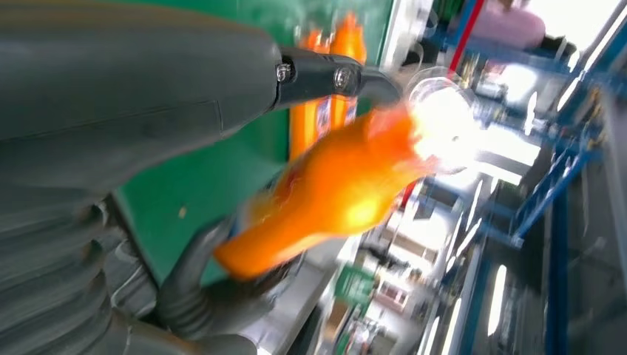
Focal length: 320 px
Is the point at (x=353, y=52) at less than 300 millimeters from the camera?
no
